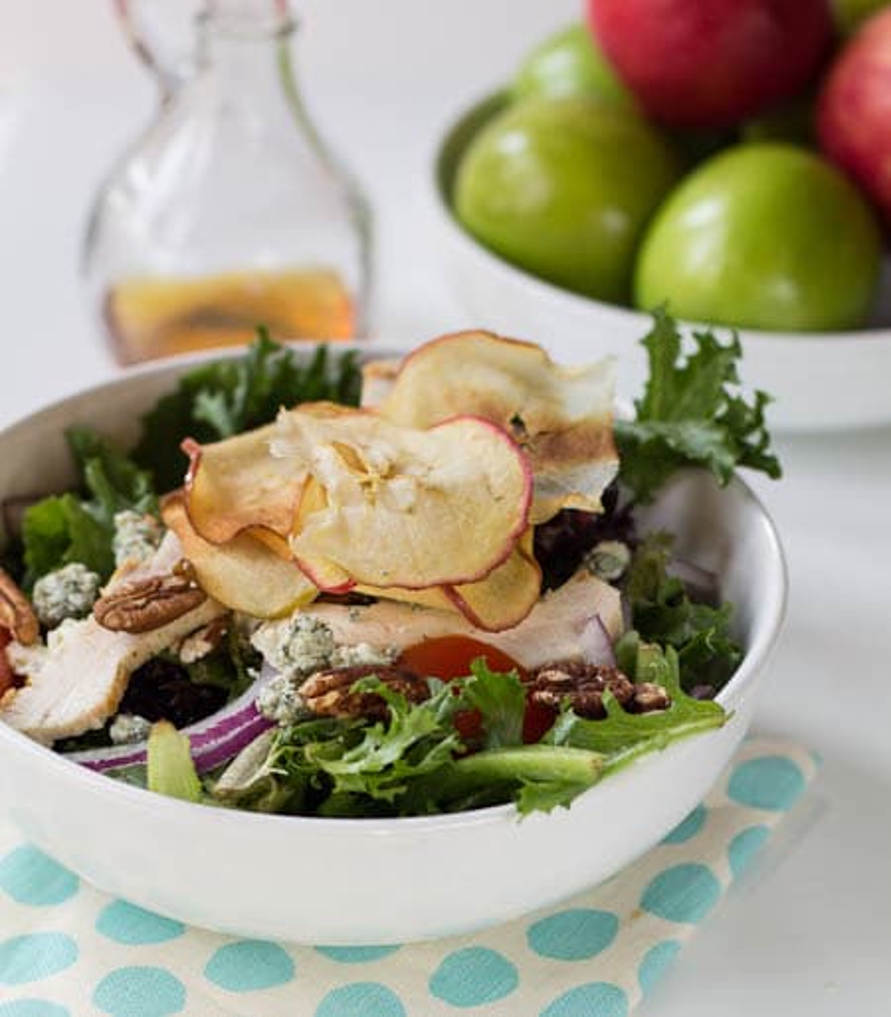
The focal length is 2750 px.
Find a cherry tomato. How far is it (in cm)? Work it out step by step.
Position in the image: (458, 665)
Edges: (416, 644), (545, 731)
Apparent size = sqrt((545 - 416)**2 + (731 - 644)**2) = 156 px
Real size ~ 3.6 cm
Distance from the camera = focal length * real size / apparent size = 2750 * 3.6 / 156 = 63.5 cm
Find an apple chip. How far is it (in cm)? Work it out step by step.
Position in the image: (404, 499)
Edges: (272, 452), (527, 511)
Apparent size = sqrt((527 - 272)**2 + (511 - 452)**2) = 262 px
Real size ~ 6.1 cm
Distance from the camera = focal length * real size / apparent size = 2750 * 6.1 / 262 = 64.0 cm
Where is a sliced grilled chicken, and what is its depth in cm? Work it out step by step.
Position in the image: (515, 642)
Edges: (266, 626), (618, 618)
Apparent size = sqrt((618 - 266)**2 + (626 - 618)**2) = 352 px
Real size ~ 8.2 cm
Distance from the camera = focal length * real size / apparent size = 2750 * 8.2 / 352 = 64.1 cm
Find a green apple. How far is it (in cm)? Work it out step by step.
Position in the image: (763, 244)
Edges: (640, 248), (880, 242)
Apparent size = sqrt((880 - 640)**2 + (248 - 242)**2) = 240 px
Real size ~ 7.1 cm
Distance from the camera = focal length * real size / apparent size = 2750 * 7.1 / 240 = 81.4 cm
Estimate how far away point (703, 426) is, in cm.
69.7
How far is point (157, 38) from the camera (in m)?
0.893
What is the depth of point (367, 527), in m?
0.629
